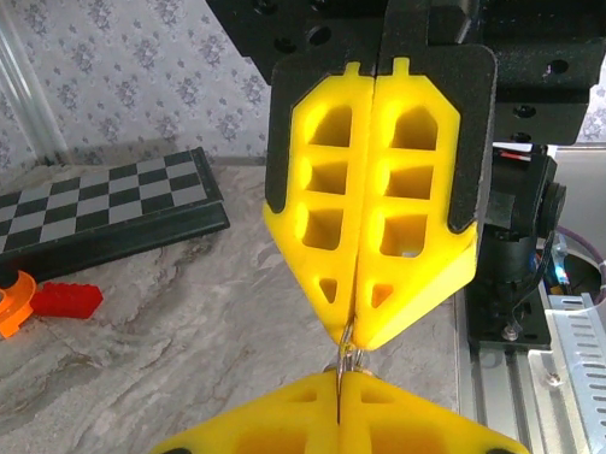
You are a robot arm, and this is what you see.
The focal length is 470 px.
How much length does the red block at pixel (63, 301) have? Use a full sentence. The span of the red block at pixel (63, 301) along its longest direction is 2.9 inches.
Do you know how wide the red block at pixel (63, 301) is? Use a full sentence. The width across the red block at pixel (63, 301) works out to 1.5 inches.
How far does the orange block at pixel (6, 317) sit from the red block at pixel (63, 301)? Use a full sentence. Taking depth into account, the red block at pixel (63, 301) and the orange block at pixel (6, 317) are 2.2 inches apart.
